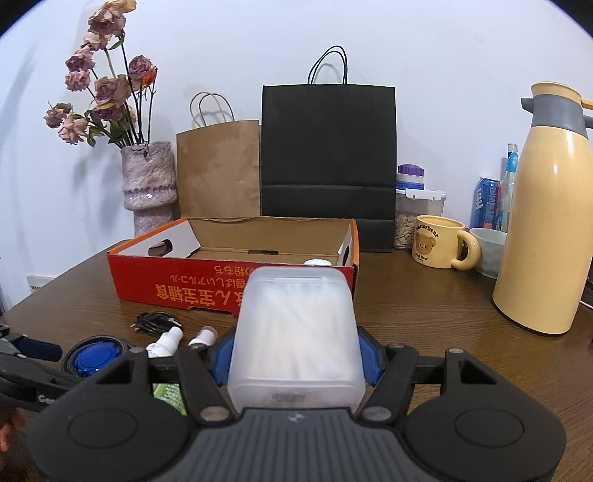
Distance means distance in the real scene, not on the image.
The Euclidean distance from the spot at pixel (317, 327) to the spot at pixel (344, 314) measures 1.6 cm.
Depth comparison of the spot at pixel (161, 179) and the spot at pixel (344, 314): the farther is the spot at pixel (161, 179).
As far as I can tell, the spot at pixel (317, 327) is 11.7 cm from the camera.
